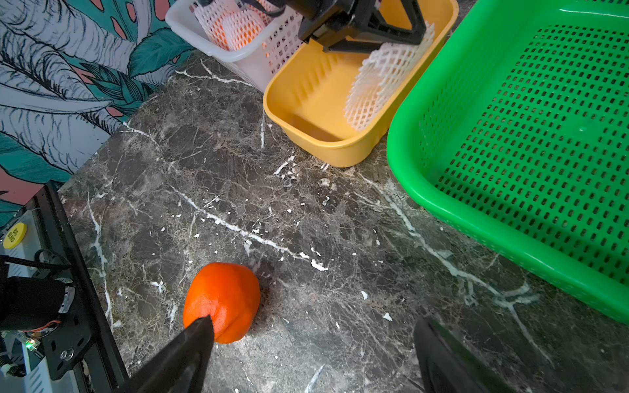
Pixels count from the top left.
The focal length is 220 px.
The side of the gripper that the yellow tub located at (340, 156) is on is the right.
Ignoring sideways offset, the yellow tub located at (340, 156) is ahead of the fingertips along the gripper's pointing direction by 0.189 m.
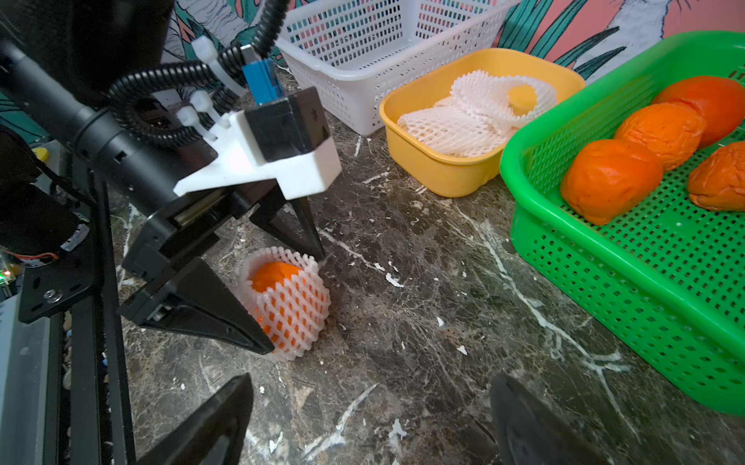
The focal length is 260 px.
The side of the gripper that the yellow tub located at (443, 173) is on is the right.
Ignoring sideways offset, the yellow tub located at (443, 173) is ahead of the fingertips along the gripper's pointing direction by 0.223 m.
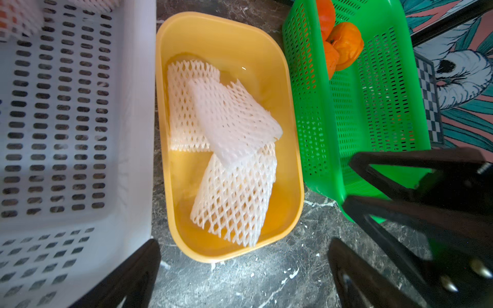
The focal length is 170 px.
The side of the gripper that the yellow tub located at (213, 26) is on is the left.
Ignoring sideways offset, the yellow tub located at (213, 26) is ahead of the fingertips along the gripper's pointing direction by 0.178 m.
